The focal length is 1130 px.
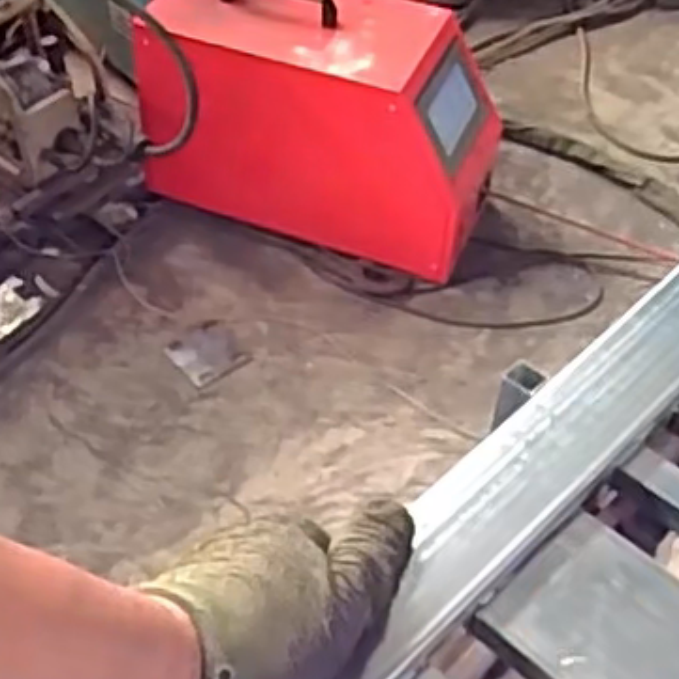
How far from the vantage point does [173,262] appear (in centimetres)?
192.1

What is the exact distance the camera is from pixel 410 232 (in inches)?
74.18

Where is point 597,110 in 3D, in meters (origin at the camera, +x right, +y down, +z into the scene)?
(0.519, -0.466, 2.291)

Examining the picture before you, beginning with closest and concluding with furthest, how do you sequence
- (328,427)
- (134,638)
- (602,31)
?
(134,638) → (328,427) → (602,31)

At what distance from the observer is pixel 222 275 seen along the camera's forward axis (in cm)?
190.9

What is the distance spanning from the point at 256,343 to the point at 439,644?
1.307 metres

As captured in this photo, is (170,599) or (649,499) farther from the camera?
(649,499)

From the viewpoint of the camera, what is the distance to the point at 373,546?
1.657ft

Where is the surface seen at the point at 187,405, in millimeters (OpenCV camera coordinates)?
(-235, 99, 1733)

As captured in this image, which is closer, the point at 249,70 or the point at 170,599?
the point at 170,599

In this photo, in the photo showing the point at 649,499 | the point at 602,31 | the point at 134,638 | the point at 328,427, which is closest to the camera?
the point at 134,638

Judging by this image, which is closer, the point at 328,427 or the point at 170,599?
the point at 170,599

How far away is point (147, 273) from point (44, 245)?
19.6cm

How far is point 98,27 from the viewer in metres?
2.063

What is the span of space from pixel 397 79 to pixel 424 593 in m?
1.287

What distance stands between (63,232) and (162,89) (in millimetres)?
303

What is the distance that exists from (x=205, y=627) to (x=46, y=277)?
152.6 cm

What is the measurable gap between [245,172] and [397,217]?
27.6 cm

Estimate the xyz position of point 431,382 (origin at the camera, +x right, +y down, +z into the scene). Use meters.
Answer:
(0.138, 0.063, 1.741)

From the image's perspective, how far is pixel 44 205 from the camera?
6.121 feet

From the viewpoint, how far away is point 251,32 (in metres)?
1.789

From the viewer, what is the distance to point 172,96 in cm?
189.8

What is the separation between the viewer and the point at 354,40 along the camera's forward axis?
1784 millimetres
